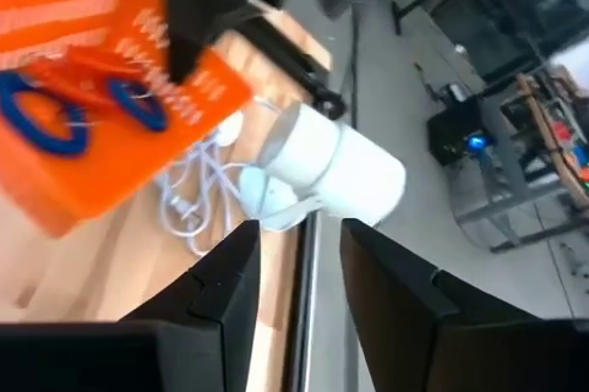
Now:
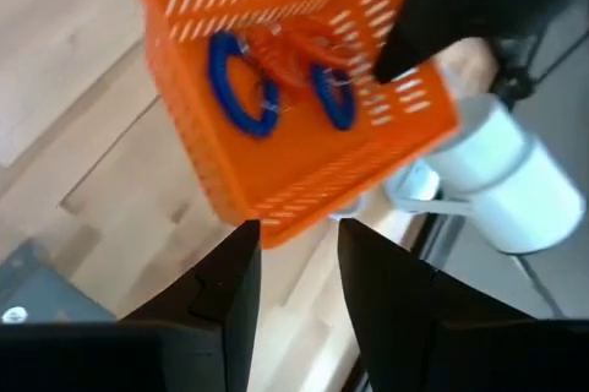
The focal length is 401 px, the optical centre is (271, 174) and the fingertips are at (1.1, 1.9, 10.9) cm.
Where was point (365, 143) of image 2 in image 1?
[184, 139]
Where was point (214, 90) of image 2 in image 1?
[14, 124]
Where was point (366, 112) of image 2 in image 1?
[177, 114]
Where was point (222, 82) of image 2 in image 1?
[20, 116]
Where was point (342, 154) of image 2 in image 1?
[165, 153]
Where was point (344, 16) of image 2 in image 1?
[126, 41]
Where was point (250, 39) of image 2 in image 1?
[36, 74]
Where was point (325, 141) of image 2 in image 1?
[144, 146]
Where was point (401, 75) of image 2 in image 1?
[192, 71]
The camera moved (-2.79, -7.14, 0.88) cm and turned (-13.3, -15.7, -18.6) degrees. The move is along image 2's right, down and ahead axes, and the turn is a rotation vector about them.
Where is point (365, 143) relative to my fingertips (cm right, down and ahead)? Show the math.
Same point in image 1: (184, 139)
Lens distortion: small
Without the rotation = (184, 139) rotated by (13.3, 15.7, 18.6) degrees = (324, 35)
Disparity in y = 35 - 143 = -108 px
Pixels from centre = 35 - 174 = -139 px
Depth = (focal length * move down - pixels from centre * move ahead) / disparity = (401 * (-7.14) - (-139) * 0.88) / (-108) = (-2863.14 - (-122.32)) / (-108) = -2740.82 / (-108) = 25.4 cm
Right of the camera = (x - centre x) * depth / focal length = (365 - 271) * 25.4 / 401 = 6.0 cm
Down from the camera = (y - centre y) * depth / focal length = (143 - 174) * 25.4 / 401 = -2.0 cm
From the fingertips = (right, down, depth) - fingertips = (6.0, -2.0, 25.4) - (1.1, 1.9, 10.9) = (4.9, -3.9, 14.5) cm
Is that point where the fingertips would close? no
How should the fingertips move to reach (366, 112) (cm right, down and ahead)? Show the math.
Same point in image 1: (177, 114)
Lens distortion: small
Without the rotation = (177, 114) rotated by (13.3, 15.7, 18.6) degrees = (325, 6)
Disparity in y = 6 - 112 = -106 px
Pixels from centre = 6 - 174 = -168 px
Depth = (focal length * move down - pixels from centre * move ahead) / disparity = (401 * (-7.14) - (-168) * 0.88) / (-106) = (-2863.14 - (-147.84)) / (-106) = -2715.3 / (-106) = 25.6 cm
Right of the camera = (x - centre x) * depth / focal length = (366 - 271) * 25.6 / 401 = 6.1 cm
Down from the camera = (y - centre y) * depth / focal length = (112 - 174) * 25.6 / 401 = -4.0 cm
From the fingertips = (right, down, depth) - fingertips = (6.1, -4.0, 25.6) - (1.1, 1.9, 10.9) = (5.0, -5.9, 14.7) cm
Is that point where the fingertips would close? no
